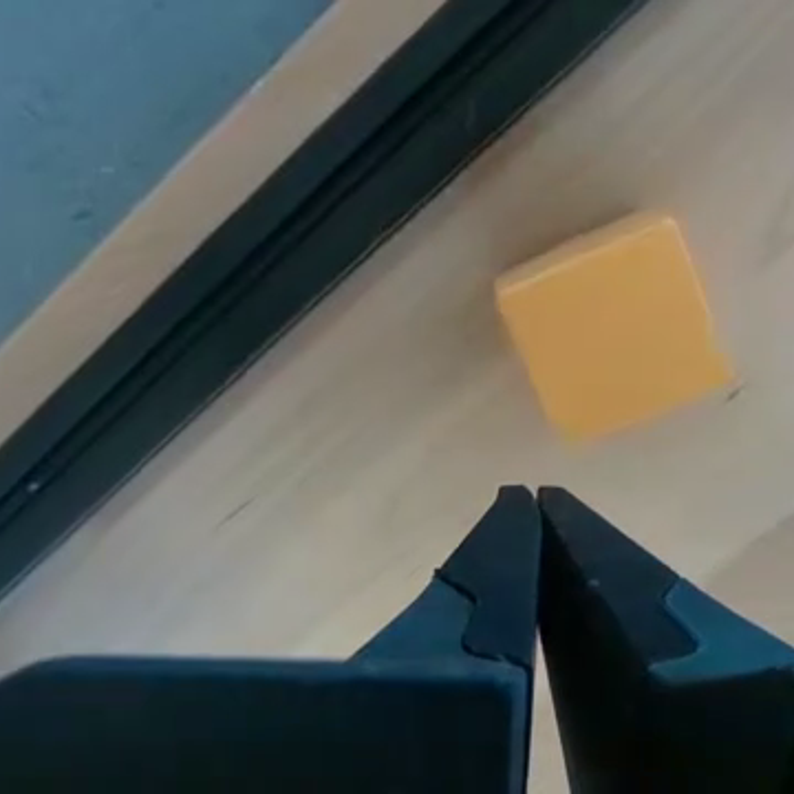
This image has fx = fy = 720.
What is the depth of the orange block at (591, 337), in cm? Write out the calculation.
Physical size ~ 3.1 cm
Edge pixels: (523, 365), (704, 291)
Size in pixels = sqrt((704 - 523)**2 + (365 - 291)**2) = 196 px
Distance = focal length * physical size / size in pixels = 720 * 3.1 / 196 = 11.4 cm
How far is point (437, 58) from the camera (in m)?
0.121
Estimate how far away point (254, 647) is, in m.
0.168
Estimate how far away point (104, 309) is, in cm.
14.0
